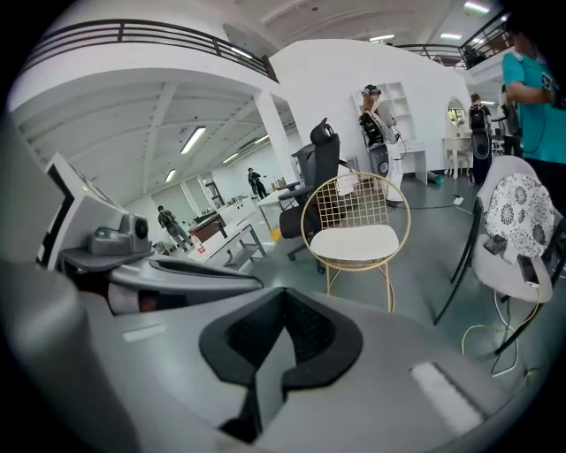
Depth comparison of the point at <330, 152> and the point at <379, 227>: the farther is the point at <330, 152>.
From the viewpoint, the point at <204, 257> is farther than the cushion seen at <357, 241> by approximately 42.2 centimetres.
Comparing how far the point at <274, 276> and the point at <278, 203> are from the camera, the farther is the point at <278, 203>.
